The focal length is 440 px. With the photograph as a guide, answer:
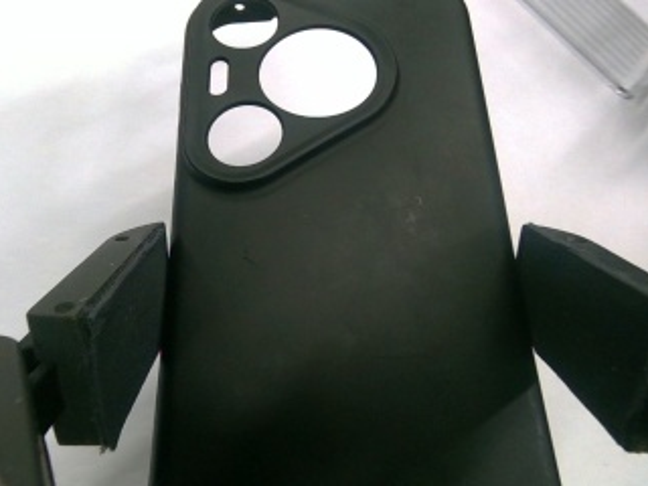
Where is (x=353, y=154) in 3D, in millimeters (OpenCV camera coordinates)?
(7, -20, 103)

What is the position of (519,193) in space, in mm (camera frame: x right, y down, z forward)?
(102, -26, 236)

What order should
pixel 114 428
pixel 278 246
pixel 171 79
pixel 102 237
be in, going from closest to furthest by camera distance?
pixel 114 428
pixel 278 246
pixel 102 237
pixel 171 79

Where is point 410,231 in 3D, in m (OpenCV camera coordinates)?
(0.018, -0.002, 0.096)

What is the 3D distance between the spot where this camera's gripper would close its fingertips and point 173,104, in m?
0.12

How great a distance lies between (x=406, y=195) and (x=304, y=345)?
1.56 inches

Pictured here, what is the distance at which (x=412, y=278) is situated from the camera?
3.66 inches

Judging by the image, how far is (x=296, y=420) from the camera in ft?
0.28

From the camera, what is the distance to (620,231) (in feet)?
0.83

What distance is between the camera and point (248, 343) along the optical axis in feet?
0.29

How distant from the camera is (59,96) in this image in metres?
0.17

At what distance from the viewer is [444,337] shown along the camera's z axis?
8.9 cm

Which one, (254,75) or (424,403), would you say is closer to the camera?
(424,403)

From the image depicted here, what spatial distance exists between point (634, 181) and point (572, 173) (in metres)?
0.05

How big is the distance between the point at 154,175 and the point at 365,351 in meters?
0.12

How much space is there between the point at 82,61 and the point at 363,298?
0.17 metres

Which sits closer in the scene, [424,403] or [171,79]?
[424,403]

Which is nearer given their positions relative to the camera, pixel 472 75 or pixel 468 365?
pixel 468 365

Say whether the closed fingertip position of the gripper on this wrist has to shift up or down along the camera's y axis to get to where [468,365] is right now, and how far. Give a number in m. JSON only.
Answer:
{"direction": "down", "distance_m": 0.022}

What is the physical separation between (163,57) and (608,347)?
19.6cm

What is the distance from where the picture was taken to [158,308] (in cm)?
8.9

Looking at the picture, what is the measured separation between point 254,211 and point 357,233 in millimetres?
24

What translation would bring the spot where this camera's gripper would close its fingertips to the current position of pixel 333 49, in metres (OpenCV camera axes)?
(0.002, -0.104, 0.119)

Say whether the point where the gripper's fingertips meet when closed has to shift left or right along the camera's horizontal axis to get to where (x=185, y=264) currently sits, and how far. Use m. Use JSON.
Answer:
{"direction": "left", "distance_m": 0.033}

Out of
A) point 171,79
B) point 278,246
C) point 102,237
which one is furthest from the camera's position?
point 171,79

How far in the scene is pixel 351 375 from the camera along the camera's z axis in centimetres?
8.6

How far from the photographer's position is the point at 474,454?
8.2 centimetres
